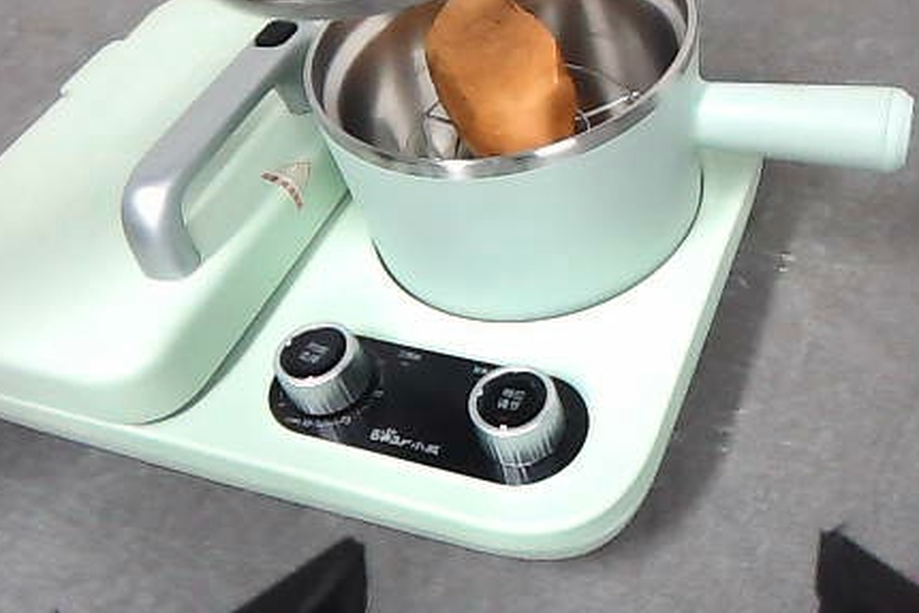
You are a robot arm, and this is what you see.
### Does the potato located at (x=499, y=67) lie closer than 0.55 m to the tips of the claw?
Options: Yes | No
Yes

